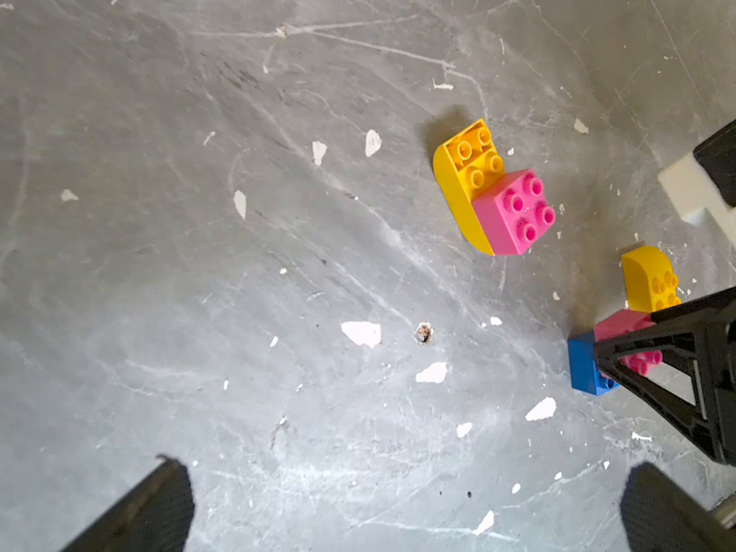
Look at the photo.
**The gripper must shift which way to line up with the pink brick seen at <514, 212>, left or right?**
right

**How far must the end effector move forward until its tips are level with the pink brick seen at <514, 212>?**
13.9 cm

